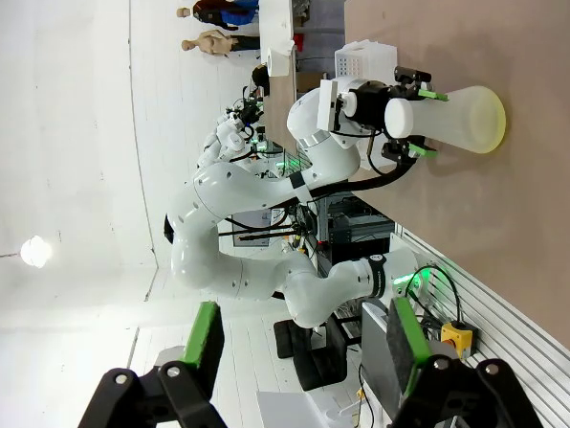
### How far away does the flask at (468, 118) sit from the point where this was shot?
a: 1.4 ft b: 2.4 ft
a

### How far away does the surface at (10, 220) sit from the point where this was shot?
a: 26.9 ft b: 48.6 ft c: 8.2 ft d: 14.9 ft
d

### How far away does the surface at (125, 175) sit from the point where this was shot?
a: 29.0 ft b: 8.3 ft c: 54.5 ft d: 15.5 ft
d

